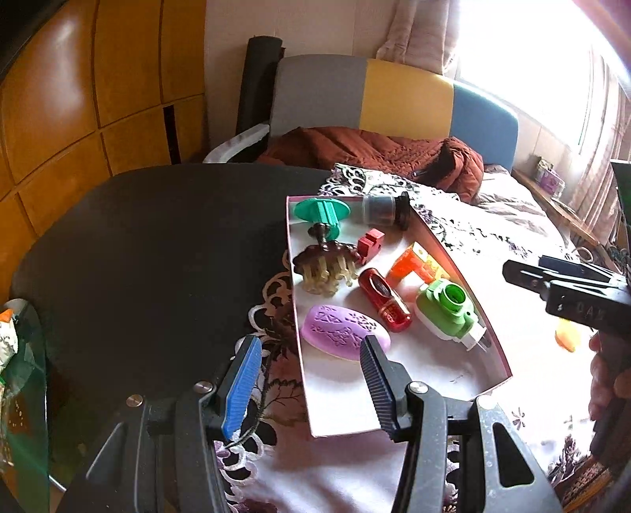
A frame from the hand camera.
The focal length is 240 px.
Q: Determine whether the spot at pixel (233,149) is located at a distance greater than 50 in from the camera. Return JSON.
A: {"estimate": false}
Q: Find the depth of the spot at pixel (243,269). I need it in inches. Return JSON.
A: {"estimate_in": 10.8}
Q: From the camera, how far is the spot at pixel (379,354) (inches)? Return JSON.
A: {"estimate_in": 3.9}
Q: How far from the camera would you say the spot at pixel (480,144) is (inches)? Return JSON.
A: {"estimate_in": 29.2}
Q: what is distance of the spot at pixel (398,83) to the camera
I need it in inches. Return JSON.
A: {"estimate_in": 27.4}
